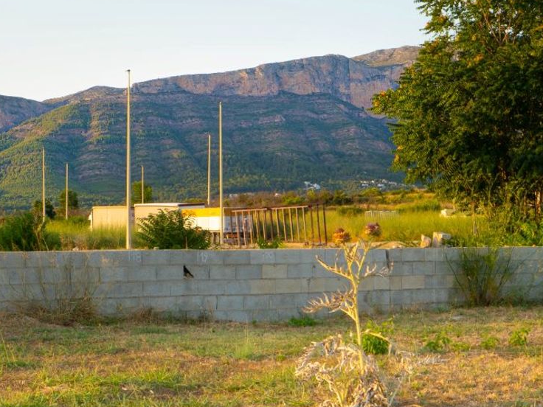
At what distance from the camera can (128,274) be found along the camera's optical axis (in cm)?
1545

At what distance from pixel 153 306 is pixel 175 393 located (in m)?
6.25

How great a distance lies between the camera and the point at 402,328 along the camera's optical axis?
46.0ft

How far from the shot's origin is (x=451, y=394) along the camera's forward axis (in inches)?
352

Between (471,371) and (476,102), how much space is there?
1462 centimetres

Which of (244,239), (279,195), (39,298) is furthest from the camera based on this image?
(279,195)

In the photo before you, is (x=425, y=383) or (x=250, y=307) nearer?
(x=425, y=383)

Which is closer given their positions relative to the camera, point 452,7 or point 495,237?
point 495,237

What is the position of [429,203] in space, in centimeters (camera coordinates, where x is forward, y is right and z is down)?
(5135, 732, 2)

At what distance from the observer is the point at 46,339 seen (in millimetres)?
13125

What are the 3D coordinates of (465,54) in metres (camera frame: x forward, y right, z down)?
(25.22, 4.46, -3.43)

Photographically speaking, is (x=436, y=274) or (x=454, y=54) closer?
(x=436, y=274)

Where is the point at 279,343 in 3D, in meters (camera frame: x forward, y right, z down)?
(12.76, 0.10, 1.59)

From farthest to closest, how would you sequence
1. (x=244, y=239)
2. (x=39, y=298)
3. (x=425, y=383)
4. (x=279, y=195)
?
1. (x=279, y=195)
2. (x=244, y=239)
3. (x=39, y=298)
4. (x=425, y=383)

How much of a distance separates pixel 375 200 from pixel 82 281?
5258cm

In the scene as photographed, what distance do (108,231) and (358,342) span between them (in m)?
24.7

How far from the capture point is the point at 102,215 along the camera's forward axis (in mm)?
39510

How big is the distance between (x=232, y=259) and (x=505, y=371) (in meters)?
6.50

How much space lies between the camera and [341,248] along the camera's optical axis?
16549 millimetres

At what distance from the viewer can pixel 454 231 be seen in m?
27.0

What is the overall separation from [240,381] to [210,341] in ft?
10.7

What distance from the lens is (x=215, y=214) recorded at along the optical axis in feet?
131

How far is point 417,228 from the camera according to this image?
30.7m
